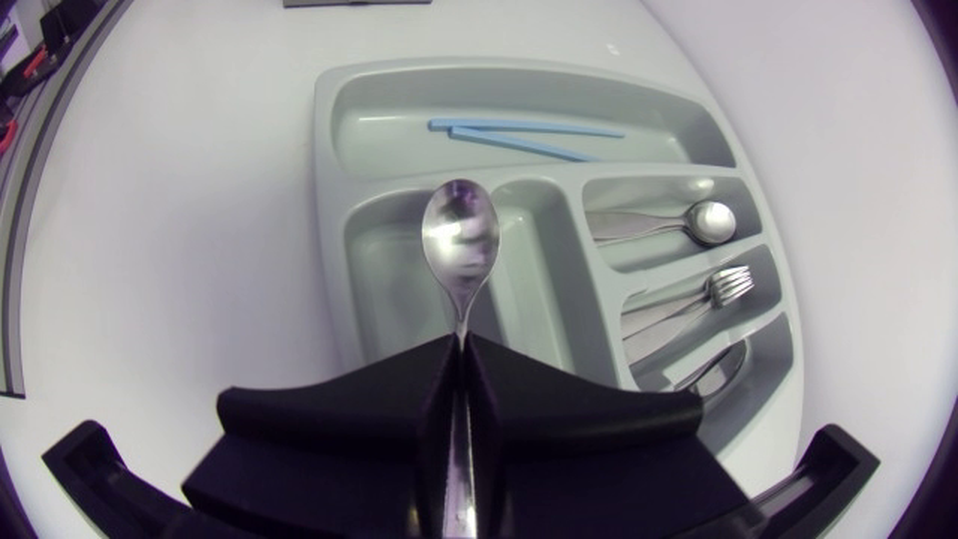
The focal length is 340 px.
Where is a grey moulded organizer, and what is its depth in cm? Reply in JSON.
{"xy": [566, 283], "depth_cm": 16.9}
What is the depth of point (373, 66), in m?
0.170
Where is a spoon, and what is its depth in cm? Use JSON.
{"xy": [460, 222], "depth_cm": 10.9}
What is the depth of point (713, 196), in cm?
25.6
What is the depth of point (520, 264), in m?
0.184
